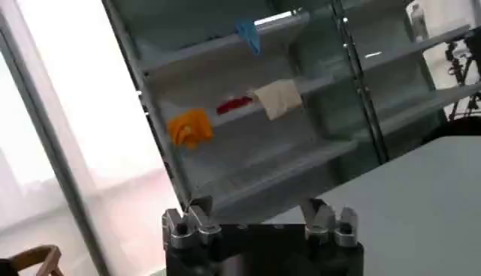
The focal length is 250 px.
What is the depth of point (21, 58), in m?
1.493
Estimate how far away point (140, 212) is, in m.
1.626
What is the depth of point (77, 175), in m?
1.561
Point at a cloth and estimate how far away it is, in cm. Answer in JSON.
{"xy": [189, 127], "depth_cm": 108.4}
